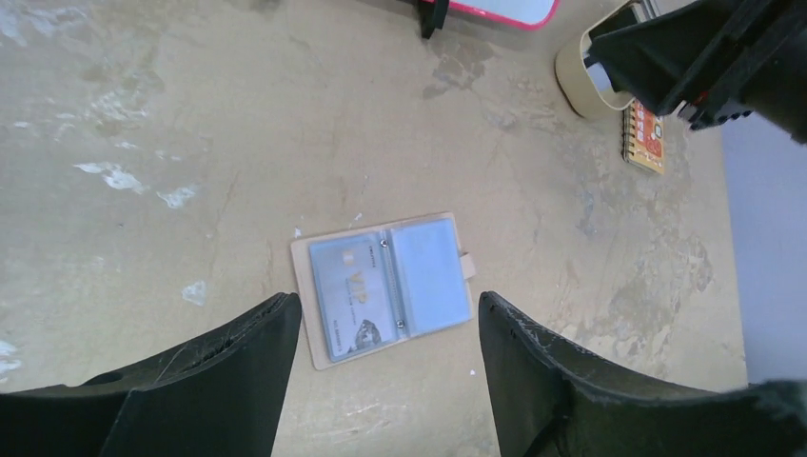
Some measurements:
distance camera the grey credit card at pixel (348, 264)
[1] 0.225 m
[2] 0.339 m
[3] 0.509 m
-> 2
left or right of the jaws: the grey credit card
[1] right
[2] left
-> 2
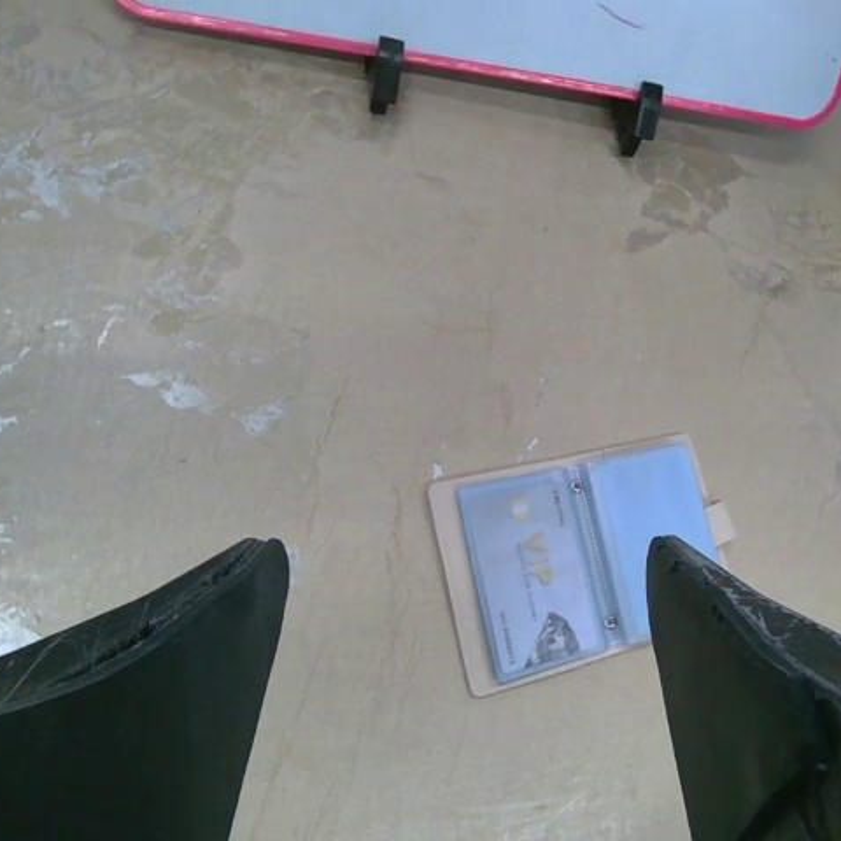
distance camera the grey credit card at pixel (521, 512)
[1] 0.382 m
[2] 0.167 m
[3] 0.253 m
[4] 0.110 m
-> 1
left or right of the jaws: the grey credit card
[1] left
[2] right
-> 2
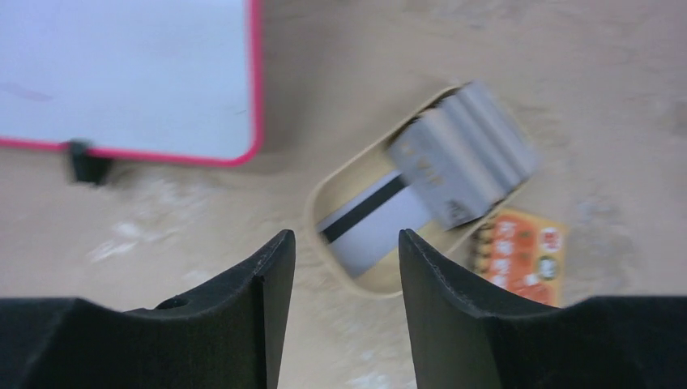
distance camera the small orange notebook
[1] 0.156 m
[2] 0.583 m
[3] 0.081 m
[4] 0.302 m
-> 4
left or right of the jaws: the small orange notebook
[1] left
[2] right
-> 2
